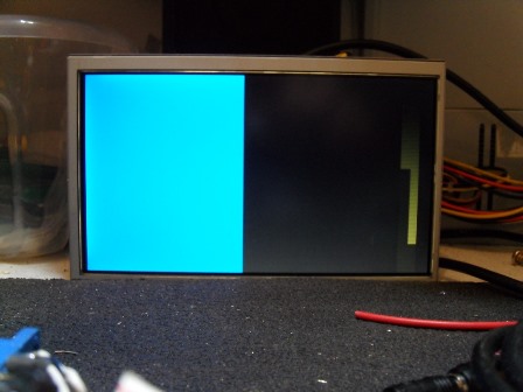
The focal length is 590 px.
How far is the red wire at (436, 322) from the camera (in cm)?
20.7
